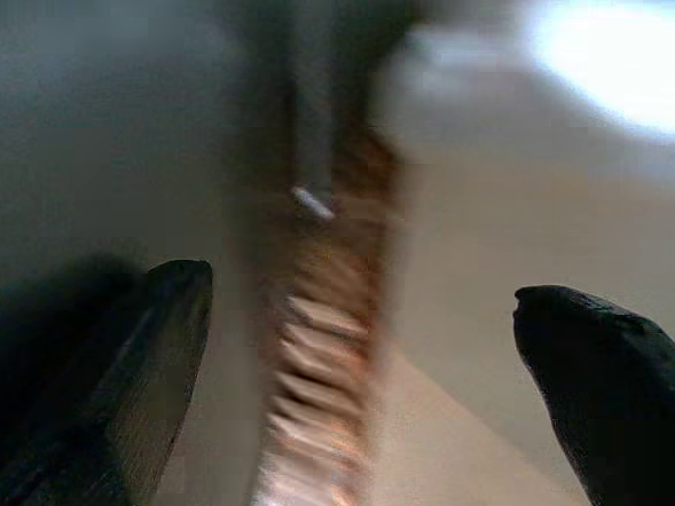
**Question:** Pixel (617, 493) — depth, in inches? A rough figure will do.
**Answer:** 3 in

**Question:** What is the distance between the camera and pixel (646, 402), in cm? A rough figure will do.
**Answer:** 6 cm

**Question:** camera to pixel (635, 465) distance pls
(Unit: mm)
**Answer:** 65 mm

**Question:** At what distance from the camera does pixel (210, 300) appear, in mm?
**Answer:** 85 mm

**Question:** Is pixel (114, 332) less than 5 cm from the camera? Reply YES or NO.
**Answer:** NO

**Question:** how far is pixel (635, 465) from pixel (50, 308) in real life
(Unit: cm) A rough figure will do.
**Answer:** 9 cm

